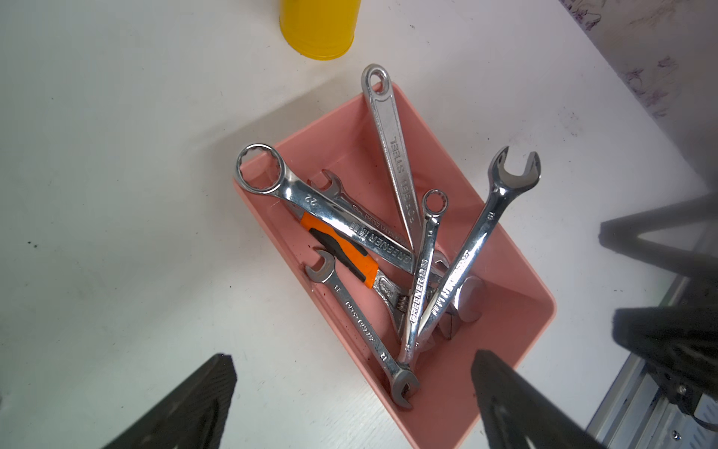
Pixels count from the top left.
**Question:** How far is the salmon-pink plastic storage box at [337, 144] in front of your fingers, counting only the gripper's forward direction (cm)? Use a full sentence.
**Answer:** Projected onto the approach axis, the distance from the fingertips to the salmon-pink plastic storage box at [337, 144] comes to 19.6 centimeters.

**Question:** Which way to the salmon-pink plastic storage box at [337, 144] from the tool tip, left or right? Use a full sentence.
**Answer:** Aligning the TCP with the salmon-pink plastic storage box at [337, 144] requires a shift to the left.

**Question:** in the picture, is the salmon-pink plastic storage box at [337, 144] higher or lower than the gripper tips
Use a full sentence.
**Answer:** The salmon-pink plastic storage box at [337, 144] is higher in the picture.

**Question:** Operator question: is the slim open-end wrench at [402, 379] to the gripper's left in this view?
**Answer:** No

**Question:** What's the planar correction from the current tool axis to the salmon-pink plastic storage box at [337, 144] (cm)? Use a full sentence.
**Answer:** The in-plane displacement from the gripper axis to the salmon-pink plastic storage box at [337, 144] amounts to 1.7 centimeters to the left and 3.9 centimeters up.

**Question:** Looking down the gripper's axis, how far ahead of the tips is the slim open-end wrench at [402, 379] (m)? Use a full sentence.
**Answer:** Projected onto the approach axis, the distance from the fingertips to the slim open-end wrench at [402, 379] comes to 0.079 meters.

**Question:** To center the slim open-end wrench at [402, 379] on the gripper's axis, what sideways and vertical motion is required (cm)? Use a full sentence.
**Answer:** To center the slim open-end wrench at [402, 379] on the tool axis, the gripper moves 4.2 centimeters to the right and 13.1 centimeters down.

